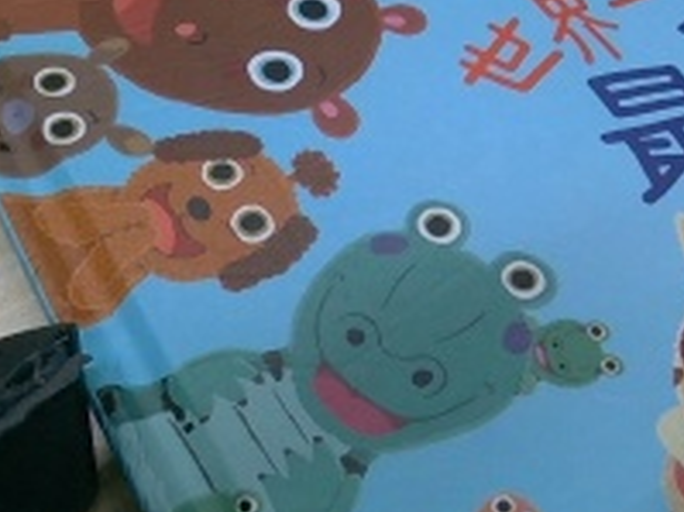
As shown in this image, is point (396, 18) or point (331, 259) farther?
point (396, 18)

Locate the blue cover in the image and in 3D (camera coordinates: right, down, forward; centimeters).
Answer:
(555,249), at (2.9, -0.1, 10.0)

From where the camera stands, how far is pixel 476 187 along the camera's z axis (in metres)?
0.10

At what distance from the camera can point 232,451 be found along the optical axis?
0.273 feet

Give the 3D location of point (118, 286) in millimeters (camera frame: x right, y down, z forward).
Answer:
(-27, 4, 93)

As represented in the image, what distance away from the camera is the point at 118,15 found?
120mm

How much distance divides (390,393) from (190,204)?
1.45 inches

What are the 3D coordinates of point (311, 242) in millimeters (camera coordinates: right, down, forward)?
(-4, -2, 98)

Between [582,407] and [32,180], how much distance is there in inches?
3.03

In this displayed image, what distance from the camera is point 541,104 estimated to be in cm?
11.5

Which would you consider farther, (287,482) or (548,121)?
(548,121)

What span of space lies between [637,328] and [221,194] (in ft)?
0.19

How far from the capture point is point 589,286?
0.10 meters

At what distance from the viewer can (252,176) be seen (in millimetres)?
103

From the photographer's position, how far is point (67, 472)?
78 millimetres

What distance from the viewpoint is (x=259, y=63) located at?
115 mm

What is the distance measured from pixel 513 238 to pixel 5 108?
7.3 centimetres

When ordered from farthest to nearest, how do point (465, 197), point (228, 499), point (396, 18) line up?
point (396, 18)
point (465, 197)
point (228, 499)
